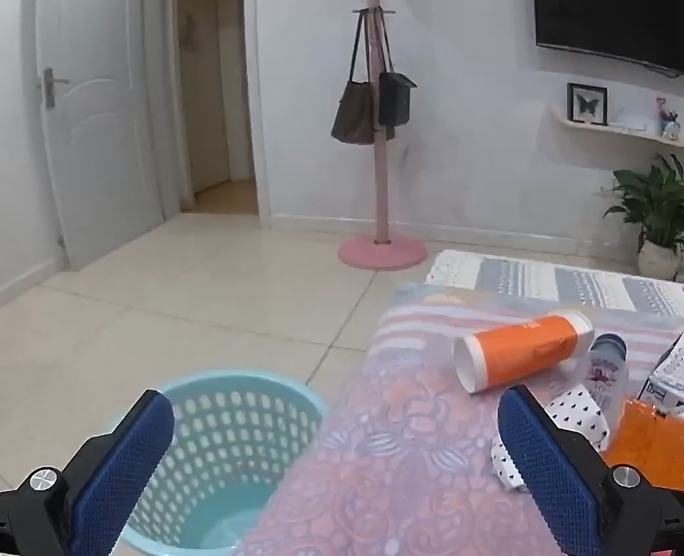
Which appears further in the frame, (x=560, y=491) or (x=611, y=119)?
(x=611, y=119)

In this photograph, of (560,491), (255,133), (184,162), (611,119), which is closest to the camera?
(560,491)

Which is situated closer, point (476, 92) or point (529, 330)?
point (529, 330)

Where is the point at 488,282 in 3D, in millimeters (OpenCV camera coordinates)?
(213, 7, 567)

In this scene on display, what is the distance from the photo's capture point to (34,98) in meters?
1.381

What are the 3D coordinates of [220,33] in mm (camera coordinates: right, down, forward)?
(-1071, -2164, 3018)

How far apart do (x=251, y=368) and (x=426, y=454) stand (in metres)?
0.824

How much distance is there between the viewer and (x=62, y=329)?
1230 millimetres

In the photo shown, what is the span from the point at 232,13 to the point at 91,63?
71.55 inches

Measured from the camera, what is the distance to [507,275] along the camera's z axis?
1.935 feet

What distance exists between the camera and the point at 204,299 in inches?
55.67

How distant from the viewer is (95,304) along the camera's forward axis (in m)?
1.404

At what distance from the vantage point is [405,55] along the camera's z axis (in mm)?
1573

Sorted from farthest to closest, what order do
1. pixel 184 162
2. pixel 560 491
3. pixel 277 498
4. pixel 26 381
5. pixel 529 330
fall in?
1. pixel 184 162
2. pixel 26 381
3. pixel 529 330
4. pixel 277 498
5. pixel 560 491

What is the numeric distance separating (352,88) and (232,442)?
1307 mm

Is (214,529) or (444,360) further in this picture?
(214,529)

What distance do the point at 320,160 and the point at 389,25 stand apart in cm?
73.0

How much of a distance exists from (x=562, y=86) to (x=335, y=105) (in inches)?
40.51

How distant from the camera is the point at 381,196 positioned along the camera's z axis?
163.0cm

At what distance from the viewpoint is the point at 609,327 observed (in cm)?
42.9

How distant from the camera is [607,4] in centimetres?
111.1

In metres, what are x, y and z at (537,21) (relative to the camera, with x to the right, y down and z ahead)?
(0.788, -1.032, 1.263)

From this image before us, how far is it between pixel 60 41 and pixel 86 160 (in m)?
0.657
